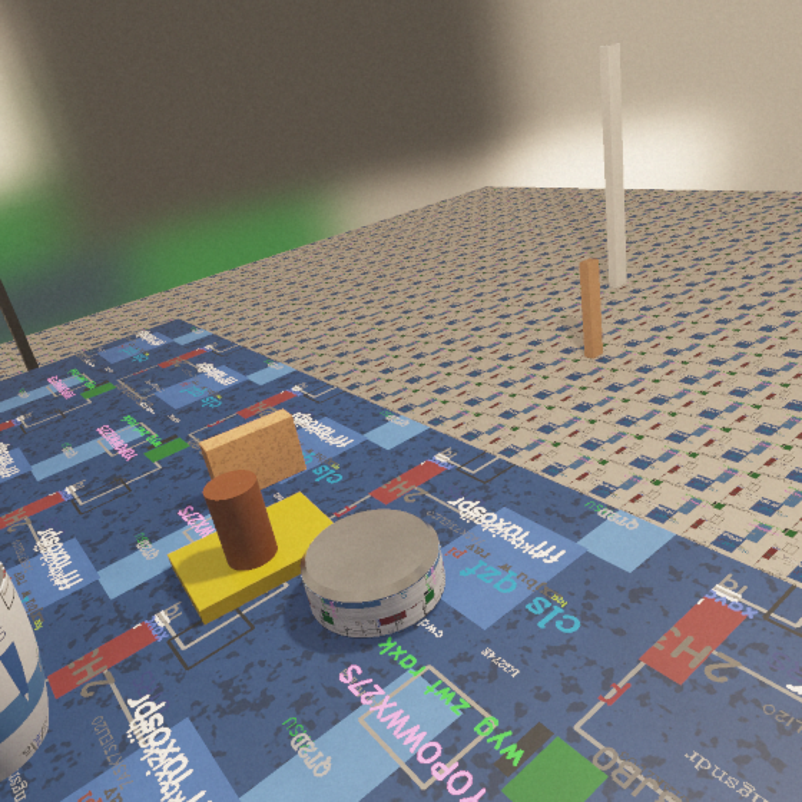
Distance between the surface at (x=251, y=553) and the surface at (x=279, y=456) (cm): 13
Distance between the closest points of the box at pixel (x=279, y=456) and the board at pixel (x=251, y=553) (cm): 5
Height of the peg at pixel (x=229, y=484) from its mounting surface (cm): 6
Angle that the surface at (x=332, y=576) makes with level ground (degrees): 0
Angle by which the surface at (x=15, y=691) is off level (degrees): 82
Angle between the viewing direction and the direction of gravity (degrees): 65
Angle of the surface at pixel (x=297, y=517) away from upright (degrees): 90
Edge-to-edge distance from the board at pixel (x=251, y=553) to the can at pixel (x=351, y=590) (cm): 1
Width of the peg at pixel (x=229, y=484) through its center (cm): 3
